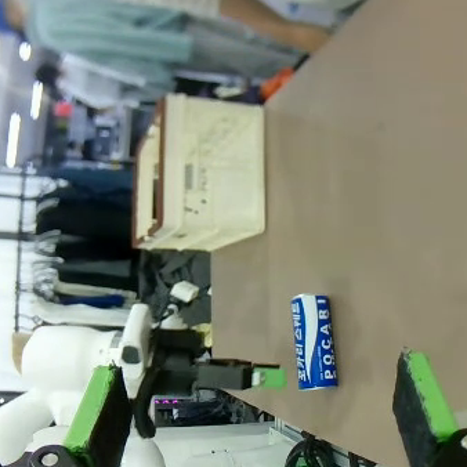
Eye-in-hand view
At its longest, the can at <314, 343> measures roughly 13.0cm.
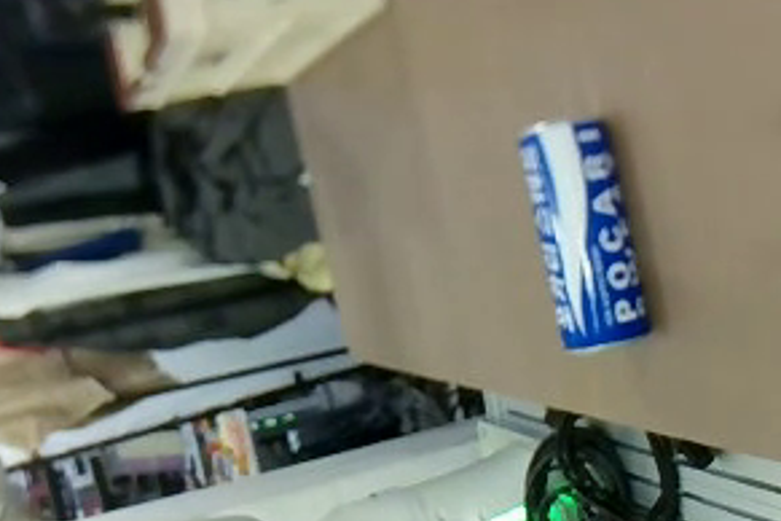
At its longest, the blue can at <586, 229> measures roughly 13.1cm.
